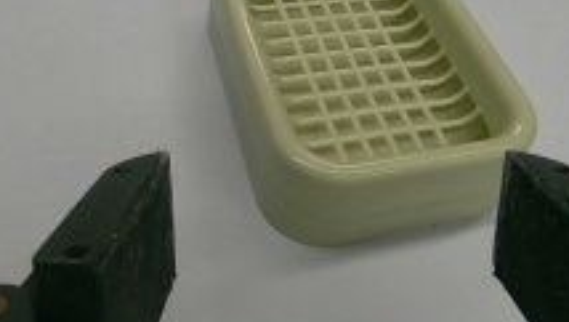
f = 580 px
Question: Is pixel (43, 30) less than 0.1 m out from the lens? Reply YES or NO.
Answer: NO

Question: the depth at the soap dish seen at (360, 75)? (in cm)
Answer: 20.1 cm

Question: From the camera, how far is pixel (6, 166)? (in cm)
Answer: 18.4 cm

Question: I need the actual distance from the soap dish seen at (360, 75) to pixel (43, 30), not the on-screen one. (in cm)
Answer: 12.5 cm

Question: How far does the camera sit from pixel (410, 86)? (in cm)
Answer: 20.1 cm

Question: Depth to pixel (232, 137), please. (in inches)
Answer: 7.9 in

